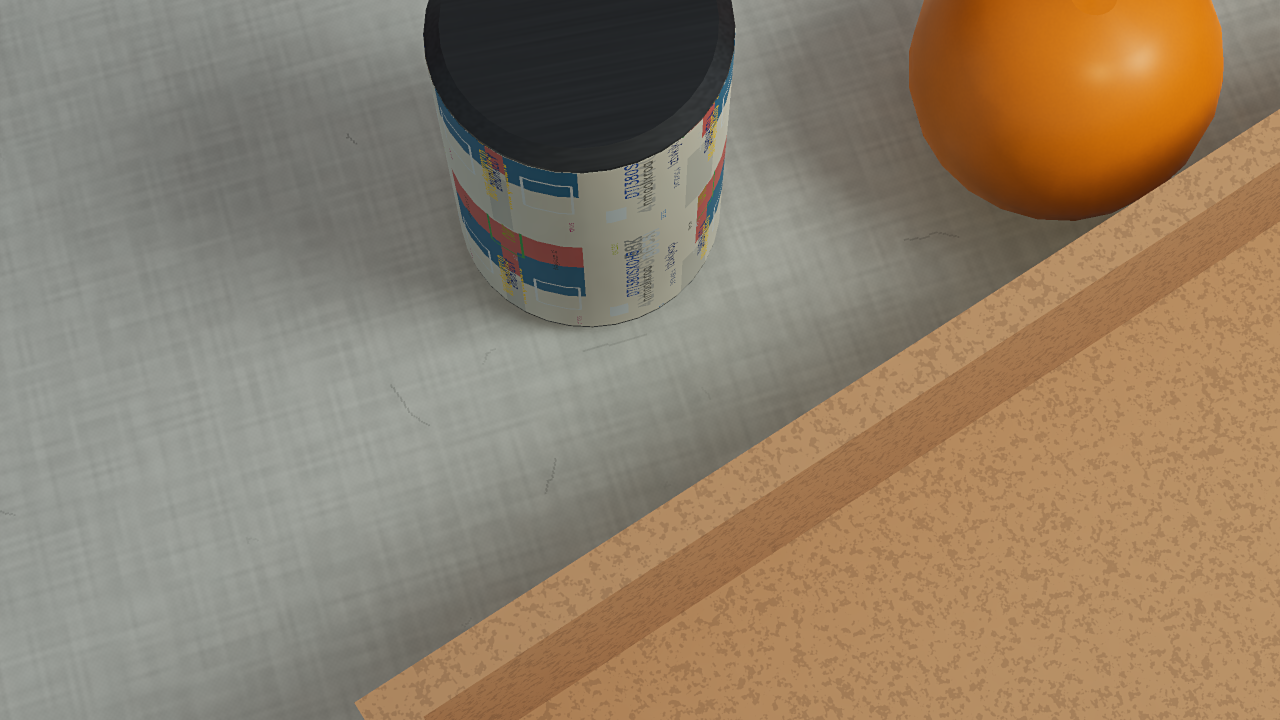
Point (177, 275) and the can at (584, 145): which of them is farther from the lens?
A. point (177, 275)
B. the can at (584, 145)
A.
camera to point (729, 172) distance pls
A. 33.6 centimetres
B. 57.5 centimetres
B.
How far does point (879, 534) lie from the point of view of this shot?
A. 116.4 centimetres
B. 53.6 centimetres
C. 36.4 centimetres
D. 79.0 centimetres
B.
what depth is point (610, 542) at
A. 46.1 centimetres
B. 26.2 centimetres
A.
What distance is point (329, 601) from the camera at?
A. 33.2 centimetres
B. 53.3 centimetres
B.
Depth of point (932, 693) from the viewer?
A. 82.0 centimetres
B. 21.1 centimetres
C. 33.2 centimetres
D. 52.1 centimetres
D.
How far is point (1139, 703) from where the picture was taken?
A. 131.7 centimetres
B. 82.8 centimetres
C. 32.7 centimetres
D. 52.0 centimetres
D.
